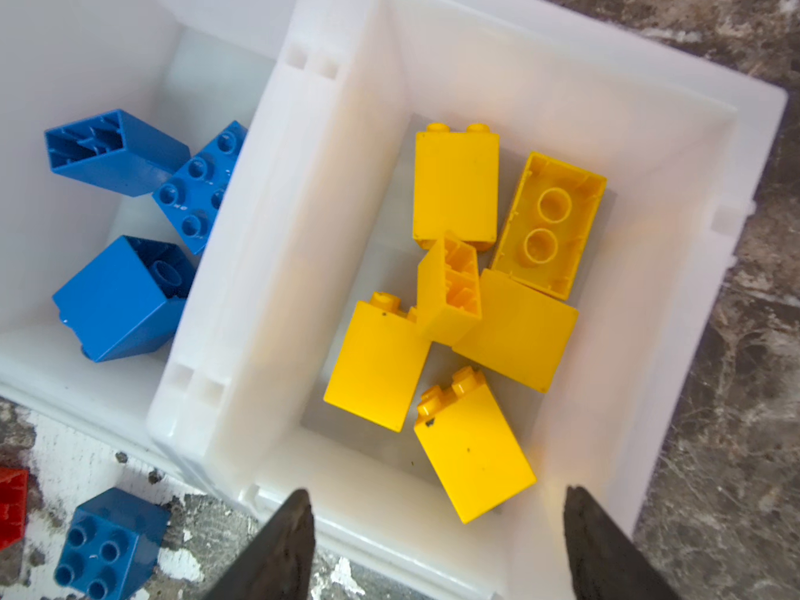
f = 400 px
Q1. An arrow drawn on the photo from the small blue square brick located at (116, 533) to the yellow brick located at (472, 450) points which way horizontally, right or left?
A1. right

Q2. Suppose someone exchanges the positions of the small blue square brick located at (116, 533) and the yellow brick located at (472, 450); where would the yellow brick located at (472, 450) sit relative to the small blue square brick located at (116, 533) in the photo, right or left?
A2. left

